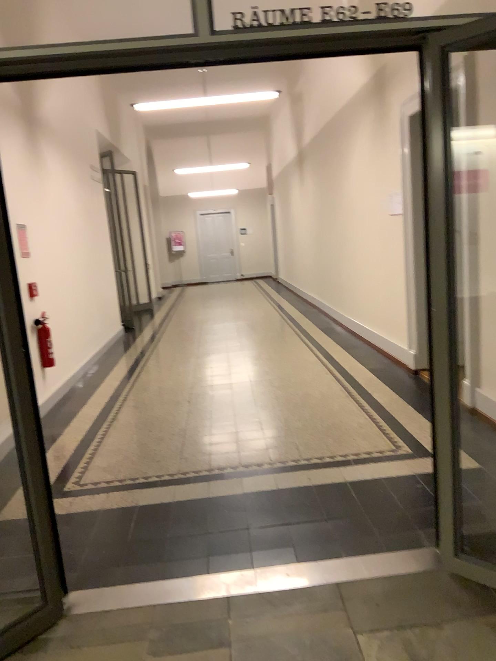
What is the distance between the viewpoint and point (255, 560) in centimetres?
249

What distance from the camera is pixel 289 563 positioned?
2.44 metres

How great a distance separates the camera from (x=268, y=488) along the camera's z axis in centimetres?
319

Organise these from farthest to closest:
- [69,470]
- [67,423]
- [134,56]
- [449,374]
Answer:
[67,423]
[69,470]
[449,374]
[134,56]

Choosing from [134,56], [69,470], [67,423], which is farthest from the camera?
[67,423]

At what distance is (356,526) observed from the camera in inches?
106

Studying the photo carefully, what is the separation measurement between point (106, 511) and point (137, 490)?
235 mm

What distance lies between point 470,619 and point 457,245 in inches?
103

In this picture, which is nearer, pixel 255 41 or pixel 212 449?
pixel 255 41

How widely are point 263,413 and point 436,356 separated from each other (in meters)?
2.46

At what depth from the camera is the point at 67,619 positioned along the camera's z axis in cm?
220

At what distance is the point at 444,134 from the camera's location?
6.61 feet

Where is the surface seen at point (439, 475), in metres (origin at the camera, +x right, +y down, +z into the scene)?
(0.78, 0.62, 2.23)

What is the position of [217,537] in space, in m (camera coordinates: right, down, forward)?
(-0.15, 1.06, 2.72)

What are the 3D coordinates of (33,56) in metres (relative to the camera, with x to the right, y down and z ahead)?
(-0.77, -0.96, 1.98)

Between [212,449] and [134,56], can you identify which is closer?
[134,56]

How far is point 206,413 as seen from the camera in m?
4.60

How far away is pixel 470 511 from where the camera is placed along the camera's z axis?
244 centimetres

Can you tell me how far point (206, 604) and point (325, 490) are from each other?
3.58 feet

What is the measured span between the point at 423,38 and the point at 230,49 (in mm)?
724

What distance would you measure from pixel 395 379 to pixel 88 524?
3.02m

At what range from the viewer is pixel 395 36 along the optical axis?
2045 mm

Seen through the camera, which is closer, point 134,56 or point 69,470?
point 134,56
